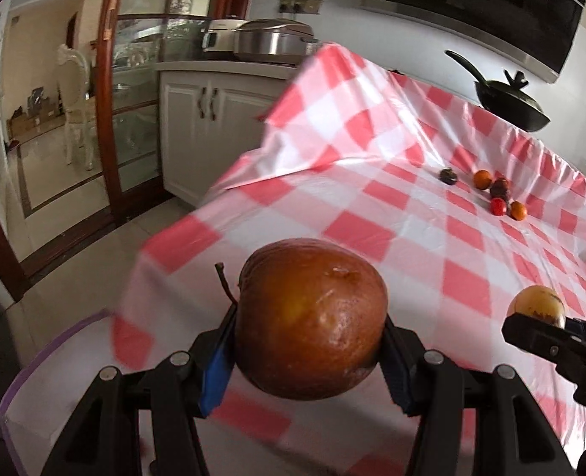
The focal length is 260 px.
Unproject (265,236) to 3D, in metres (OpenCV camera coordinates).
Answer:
(-0.021, -0.001, 0.203)

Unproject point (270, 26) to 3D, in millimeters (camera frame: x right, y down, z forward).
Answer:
(-98, -787, 731)

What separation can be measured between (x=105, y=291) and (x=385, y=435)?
3.718 feet

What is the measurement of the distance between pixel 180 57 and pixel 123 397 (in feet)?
5.336

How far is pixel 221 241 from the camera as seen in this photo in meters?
0.190

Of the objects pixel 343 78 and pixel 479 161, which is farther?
pixel 479 161

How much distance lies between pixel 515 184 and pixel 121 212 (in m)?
1.661

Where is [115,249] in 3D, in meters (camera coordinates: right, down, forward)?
(-0.865, 0.050, 1.053)

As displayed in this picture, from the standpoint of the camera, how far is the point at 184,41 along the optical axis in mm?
1086

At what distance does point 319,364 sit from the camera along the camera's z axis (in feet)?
0.236

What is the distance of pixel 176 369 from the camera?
6.8 cm

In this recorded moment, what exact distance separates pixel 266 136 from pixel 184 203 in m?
1.299

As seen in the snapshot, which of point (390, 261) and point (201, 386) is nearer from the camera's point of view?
point (201, 386)

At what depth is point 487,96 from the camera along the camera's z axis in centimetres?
54.2

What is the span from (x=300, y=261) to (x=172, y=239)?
0.136 m

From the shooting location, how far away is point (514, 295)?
0.192m

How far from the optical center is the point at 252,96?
735 millimetres

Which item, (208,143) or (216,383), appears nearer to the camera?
(216,383)

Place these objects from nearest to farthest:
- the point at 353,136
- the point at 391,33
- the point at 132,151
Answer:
the point at 353,136 < the point at 391,33 < the point at 132,151

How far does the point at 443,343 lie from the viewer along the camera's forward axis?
5.69 inches

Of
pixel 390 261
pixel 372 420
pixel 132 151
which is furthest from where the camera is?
pixel 132 151

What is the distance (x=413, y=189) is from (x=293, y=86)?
21.8cm

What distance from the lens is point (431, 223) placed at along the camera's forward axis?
27.1cm
